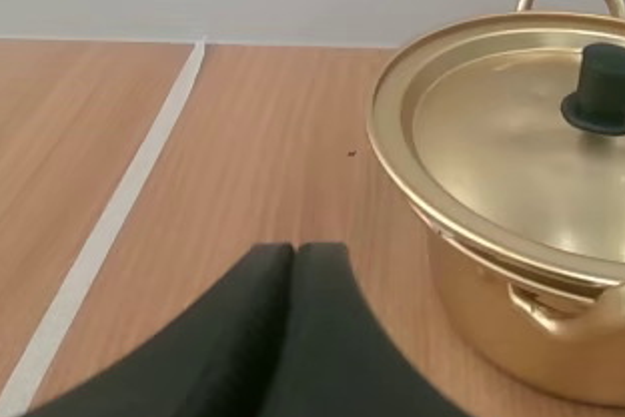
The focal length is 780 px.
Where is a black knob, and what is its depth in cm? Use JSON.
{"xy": [611, 71], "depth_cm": 26.6}
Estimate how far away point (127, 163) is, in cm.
39.0
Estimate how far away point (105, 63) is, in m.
0.483
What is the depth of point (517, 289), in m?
0.234
